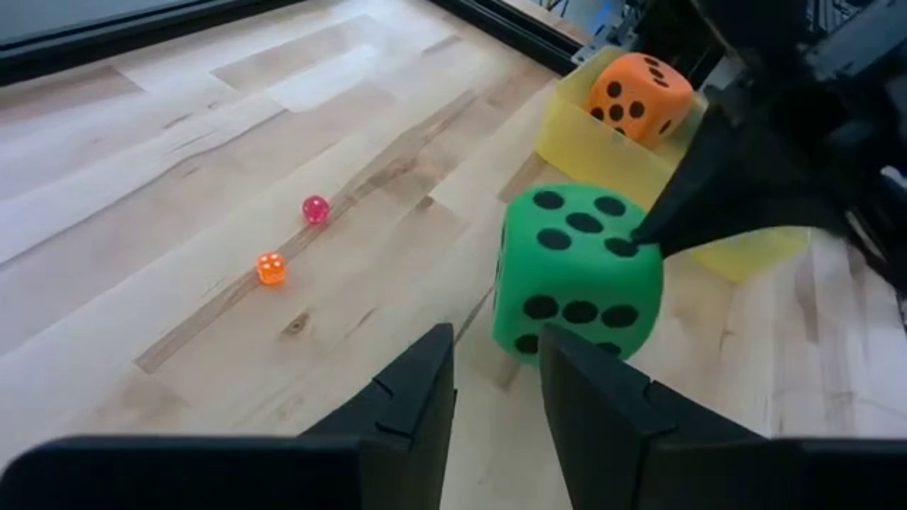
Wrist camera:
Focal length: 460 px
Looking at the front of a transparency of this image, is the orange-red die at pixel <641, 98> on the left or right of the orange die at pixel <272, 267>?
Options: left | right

right

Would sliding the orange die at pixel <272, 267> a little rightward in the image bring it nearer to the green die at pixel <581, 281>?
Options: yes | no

yes

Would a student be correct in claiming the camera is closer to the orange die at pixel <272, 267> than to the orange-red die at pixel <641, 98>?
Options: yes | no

yes

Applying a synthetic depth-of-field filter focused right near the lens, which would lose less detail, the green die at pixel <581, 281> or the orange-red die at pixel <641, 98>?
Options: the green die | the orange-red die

the green die

